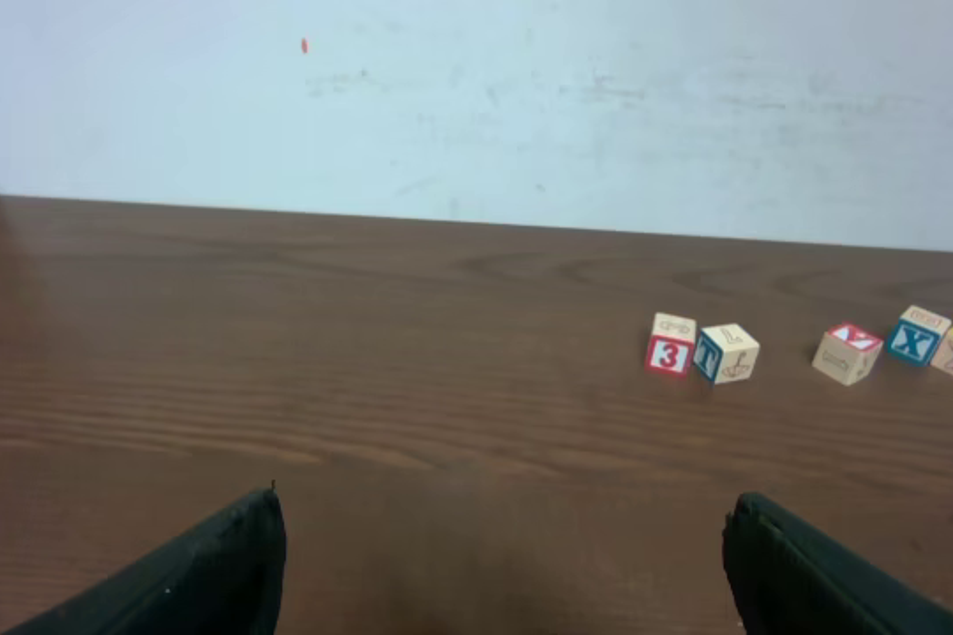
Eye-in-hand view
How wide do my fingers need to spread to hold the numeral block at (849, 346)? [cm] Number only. 3.9
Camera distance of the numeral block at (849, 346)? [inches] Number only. 15.6
